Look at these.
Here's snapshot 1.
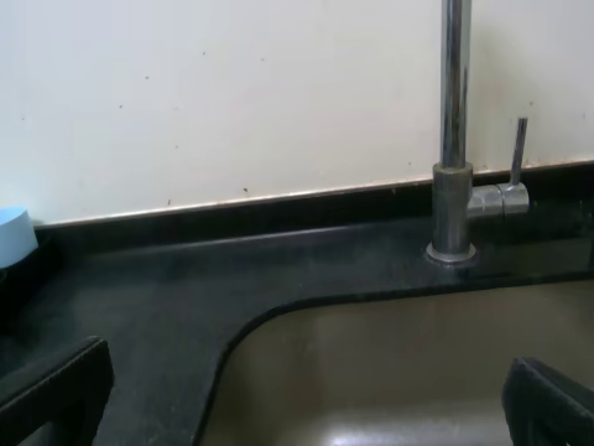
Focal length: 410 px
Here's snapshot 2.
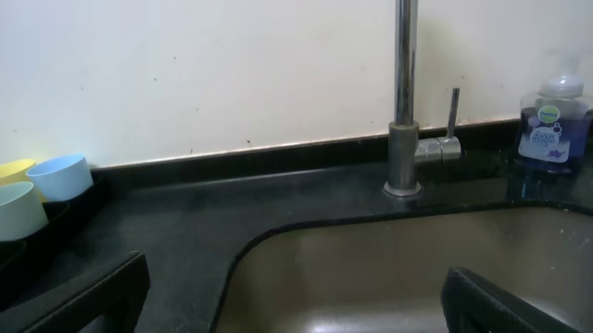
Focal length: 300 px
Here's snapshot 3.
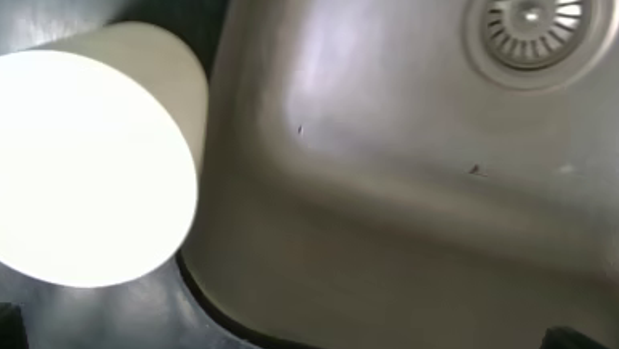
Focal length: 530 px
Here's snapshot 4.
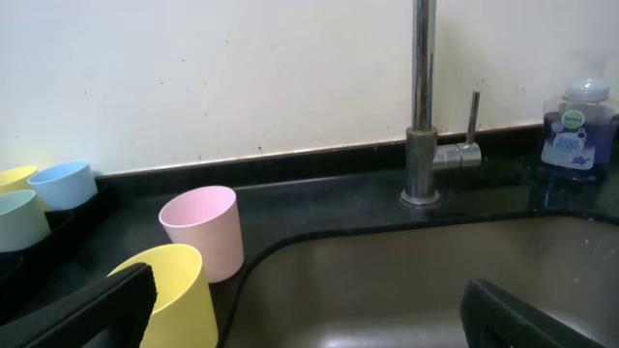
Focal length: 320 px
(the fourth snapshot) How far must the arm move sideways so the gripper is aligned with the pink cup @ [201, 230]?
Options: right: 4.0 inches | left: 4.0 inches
left: 4.0 inches
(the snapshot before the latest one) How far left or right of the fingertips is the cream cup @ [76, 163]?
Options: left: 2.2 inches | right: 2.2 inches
left: 2.2 inches
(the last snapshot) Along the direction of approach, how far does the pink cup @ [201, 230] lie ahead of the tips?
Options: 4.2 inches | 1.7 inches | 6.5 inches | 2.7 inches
6.5 inches
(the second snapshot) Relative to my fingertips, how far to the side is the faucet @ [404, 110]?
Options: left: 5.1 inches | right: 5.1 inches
right: 5.1 inches
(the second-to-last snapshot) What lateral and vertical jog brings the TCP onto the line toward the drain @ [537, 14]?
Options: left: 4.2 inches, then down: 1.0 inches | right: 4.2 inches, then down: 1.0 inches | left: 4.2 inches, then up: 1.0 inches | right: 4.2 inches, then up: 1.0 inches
right: 4.2 inches, then up: 1.0 inches
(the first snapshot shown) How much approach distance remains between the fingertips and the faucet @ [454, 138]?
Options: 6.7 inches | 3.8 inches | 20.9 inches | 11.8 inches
11.8 inches
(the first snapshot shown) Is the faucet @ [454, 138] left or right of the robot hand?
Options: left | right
right
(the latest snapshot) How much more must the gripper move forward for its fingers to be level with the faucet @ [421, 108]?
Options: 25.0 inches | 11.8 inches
11.8 inches
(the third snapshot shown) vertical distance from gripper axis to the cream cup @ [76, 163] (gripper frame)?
Up: 0.4 inches
